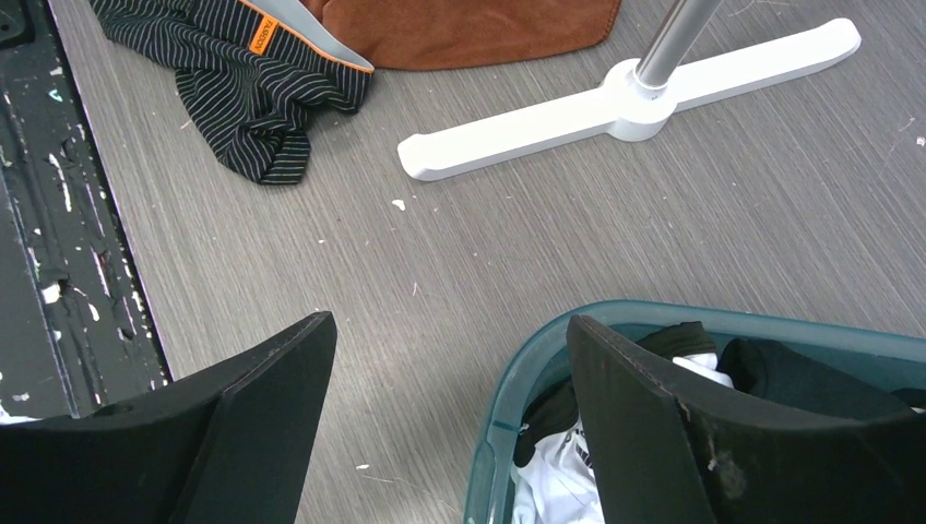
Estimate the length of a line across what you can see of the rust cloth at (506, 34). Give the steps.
True size ≈ 21.6 cm
Edge pixels: (333, 34), (607, 34)
Apparent size = 607 - 333 = 274 px
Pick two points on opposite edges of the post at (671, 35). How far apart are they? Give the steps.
True size ≈ 2.3 cm
Edge pixels: (659, 27), (689, 47)
Apparent size = sqrt((689 - 659)^2 + (47 - 27)^2) = 36 px
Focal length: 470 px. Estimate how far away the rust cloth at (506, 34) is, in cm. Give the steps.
Distance = focal length * true size / apparent size = 470 * 21.6 / 274 = 37.1 cm
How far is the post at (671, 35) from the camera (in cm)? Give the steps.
Distance = focal length * true size / apparent size = 470 * 2.3 / 36 = 30.0 cm
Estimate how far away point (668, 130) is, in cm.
37.3
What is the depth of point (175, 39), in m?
0.342
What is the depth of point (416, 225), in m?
0.350
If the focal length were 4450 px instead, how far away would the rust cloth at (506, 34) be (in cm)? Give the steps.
Distance = focal length * true size / apparent size = 4450 * 21.6 / 274 = 350.8 cm
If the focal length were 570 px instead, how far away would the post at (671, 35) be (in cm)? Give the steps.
Distance = focal length * true size / apparent size = 570 * 2.3 / 36 = 36.4 cm
